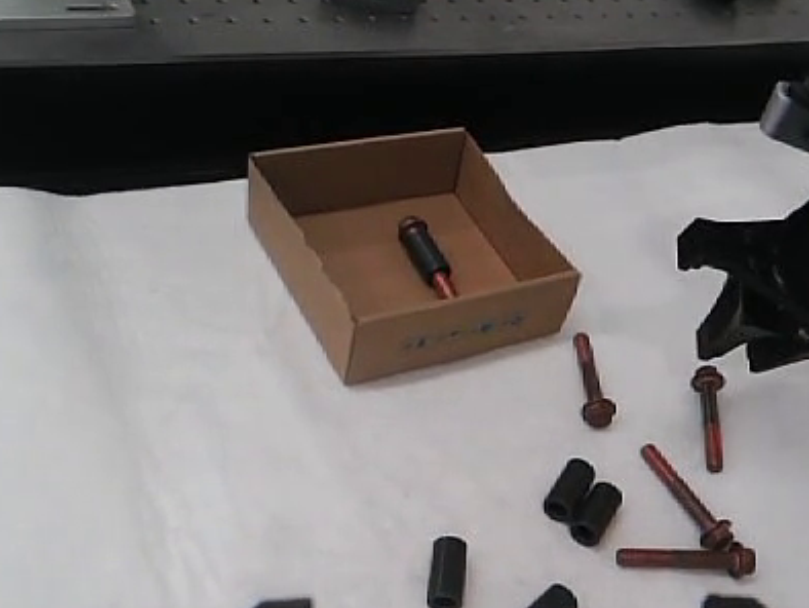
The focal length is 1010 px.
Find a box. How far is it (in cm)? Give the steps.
Pixel: (327, 204)
Endpoints: (281, 274), (527, 218)
Size in pixels = sqrt((527 - 281)^2 + (274 - 218)^2) = 252 px
Actual size ≈ 16.1 cm
Distance from the camera = focal length * actual size / size in pixels = 1010 * 16.1 / 252 = 64.5 cm
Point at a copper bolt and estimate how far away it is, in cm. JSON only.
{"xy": [715, 533], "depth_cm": 55.3}
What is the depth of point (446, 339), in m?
0.59
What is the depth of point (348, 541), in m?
0.52
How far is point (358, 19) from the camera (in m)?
0.73
